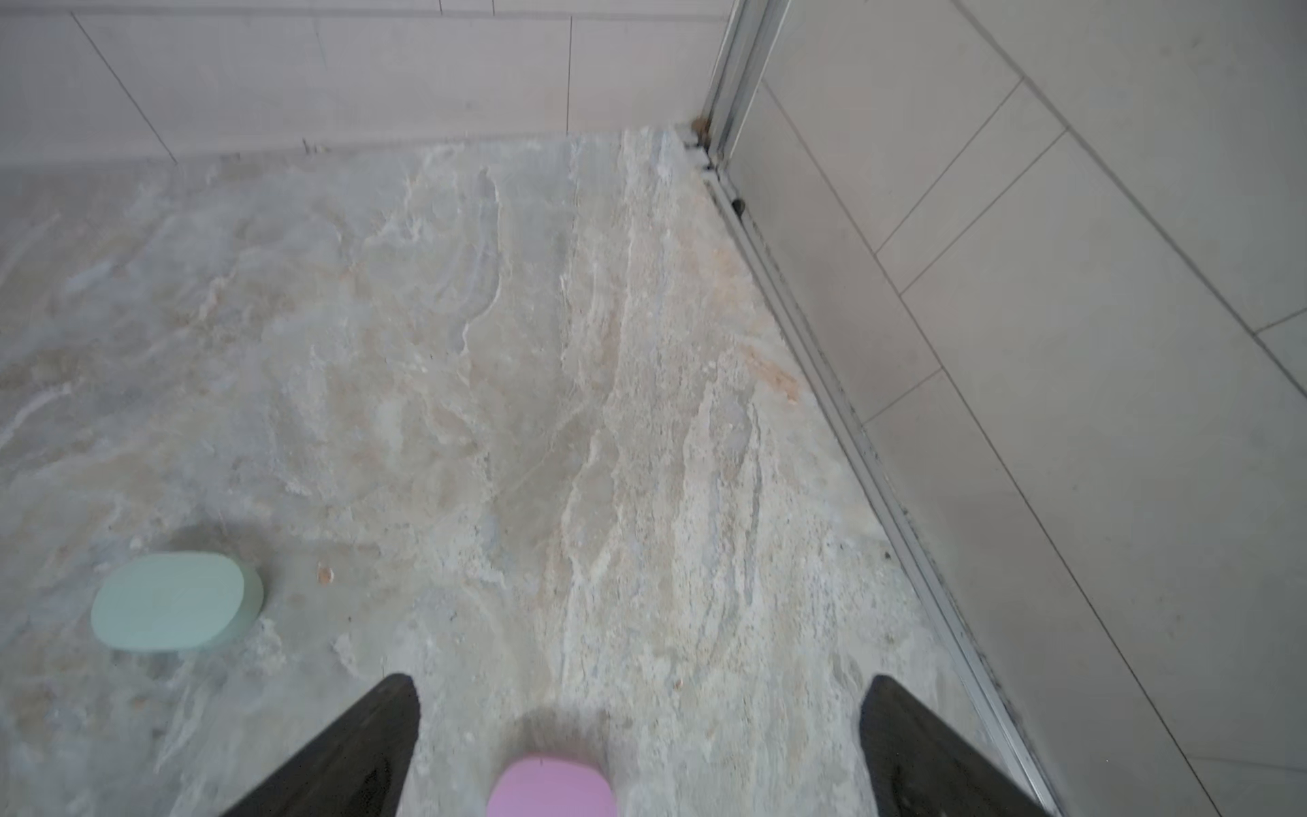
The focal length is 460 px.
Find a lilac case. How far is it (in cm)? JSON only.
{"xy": [552, 788], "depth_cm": 23.2}
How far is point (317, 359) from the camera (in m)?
0.30
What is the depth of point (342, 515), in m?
0.26
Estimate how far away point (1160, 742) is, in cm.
23.8
